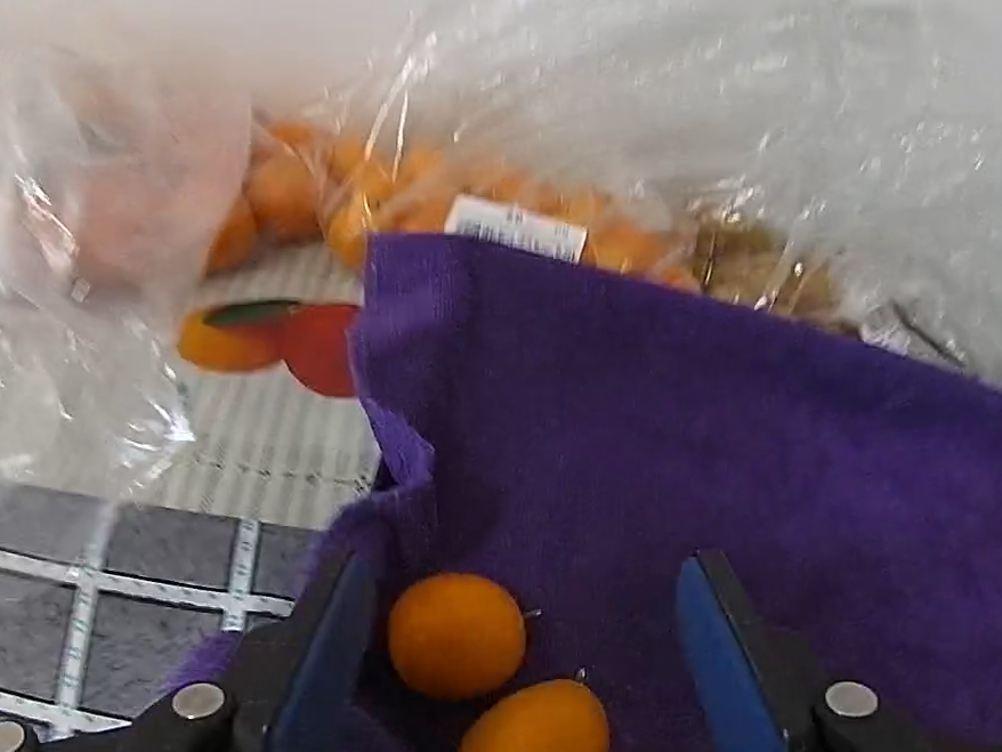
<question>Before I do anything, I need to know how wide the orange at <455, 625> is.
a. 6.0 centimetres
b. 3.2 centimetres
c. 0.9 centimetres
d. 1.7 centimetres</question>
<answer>b.</answer>
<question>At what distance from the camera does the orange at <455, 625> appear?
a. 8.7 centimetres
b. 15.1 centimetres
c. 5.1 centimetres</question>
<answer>b.</answer>
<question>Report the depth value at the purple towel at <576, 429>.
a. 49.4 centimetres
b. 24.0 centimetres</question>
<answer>b.</answer>
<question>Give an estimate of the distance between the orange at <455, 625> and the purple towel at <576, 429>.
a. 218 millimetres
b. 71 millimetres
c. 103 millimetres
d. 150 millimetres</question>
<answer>c.</answer>
